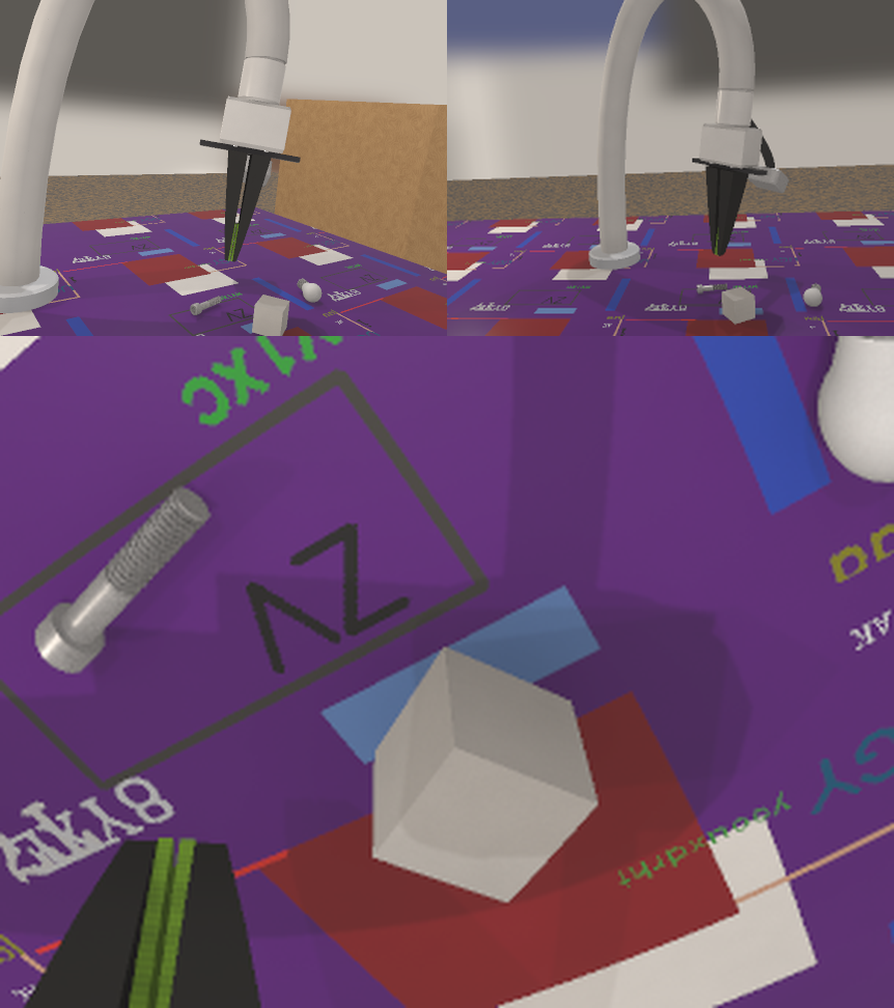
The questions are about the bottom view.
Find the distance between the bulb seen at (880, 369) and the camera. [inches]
5.0 in
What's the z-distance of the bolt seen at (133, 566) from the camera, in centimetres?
14.7 cm
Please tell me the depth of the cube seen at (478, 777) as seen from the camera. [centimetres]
15.3 cm
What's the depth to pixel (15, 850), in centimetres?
20.2 cm
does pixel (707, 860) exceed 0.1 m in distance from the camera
yep
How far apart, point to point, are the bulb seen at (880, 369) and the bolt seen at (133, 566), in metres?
0.132 m
